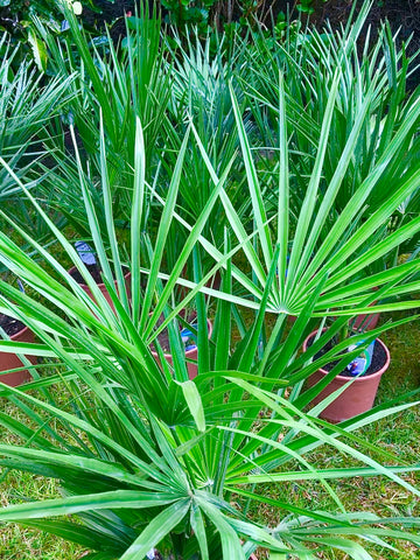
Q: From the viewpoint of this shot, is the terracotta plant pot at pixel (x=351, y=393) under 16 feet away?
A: Yes
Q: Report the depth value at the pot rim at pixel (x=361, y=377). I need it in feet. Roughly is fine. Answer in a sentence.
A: The pot rim at pixel (x=361, y=377) is at a depth of 7 feet.
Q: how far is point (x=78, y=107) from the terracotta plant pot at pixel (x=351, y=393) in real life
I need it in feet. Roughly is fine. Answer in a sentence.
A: The straight-line distance between the terracotta plant pot at pixel (x=351, y=393) and point (x=78, y=107) is 3 feet.
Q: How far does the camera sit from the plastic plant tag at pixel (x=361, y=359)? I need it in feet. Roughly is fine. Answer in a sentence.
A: Relative to the camera, the plastic plant tag at pixel (x=361, y=359) sits at a depth of 7 feet.
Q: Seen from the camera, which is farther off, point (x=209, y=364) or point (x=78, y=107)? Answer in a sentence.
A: Ranking point (x=209, y=364) and point (x=78, y=107) by depth, the farther comes out as point (x=78, y=107).
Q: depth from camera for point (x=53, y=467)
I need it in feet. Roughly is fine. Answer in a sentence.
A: Measured from the camera, point (x=53, y=467) is 4 feet away.
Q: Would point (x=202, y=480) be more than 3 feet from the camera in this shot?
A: Yes
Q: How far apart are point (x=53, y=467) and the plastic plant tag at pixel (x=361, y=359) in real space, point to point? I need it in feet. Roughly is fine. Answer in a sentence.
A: Taking depth into account, point (x=53, y=467) and the plastic plant tag at pixel (x=361, y=359) are 3 feet apart.
